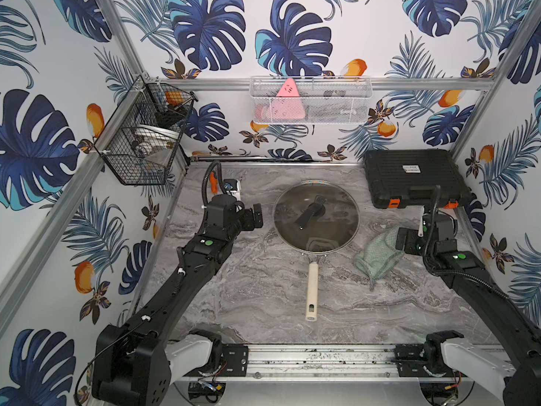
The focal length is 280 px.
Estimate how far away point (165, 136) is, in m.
0.815
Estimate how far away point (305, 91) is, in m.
0.950
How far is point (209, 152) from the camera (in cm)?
130.0
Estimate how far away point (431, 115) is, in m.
1.068
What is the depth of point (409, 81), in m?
0.960
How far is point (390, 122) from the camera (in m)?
1.098
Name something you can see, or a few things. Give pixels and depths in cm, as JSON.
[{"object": "black wire basket", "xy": [146, 127], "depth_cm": 80.5}, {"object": "white mesh shelf basket", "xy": [321, 99], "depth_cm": 103.2}, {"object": "pink triangular object", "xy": [288, 100], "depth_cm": 94.2}, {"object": "black tool case", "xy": [420, 178], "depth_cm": 111.4}]
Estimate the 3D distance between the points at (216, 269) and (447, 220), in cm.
52.6
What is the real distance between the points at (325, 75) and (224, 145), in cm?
54.7
